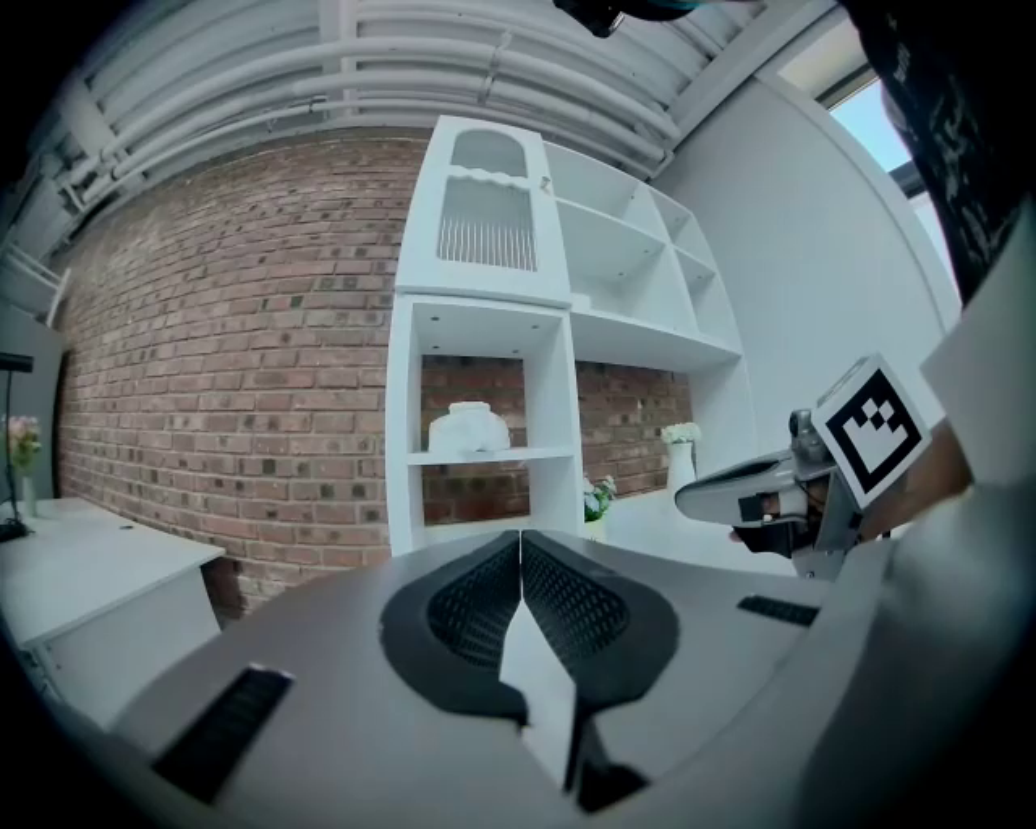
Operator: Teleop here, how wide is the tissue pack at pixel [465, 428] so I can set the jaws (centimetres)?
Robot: Close to 6.8 centimetres.
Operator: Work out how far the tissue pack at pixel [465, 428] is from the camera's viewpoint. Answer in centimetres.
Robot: Somewhere near 32.8 centimetres.
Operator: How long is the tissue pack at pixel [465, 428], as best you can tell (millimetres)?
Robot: It measures roughly 115 millimetres.
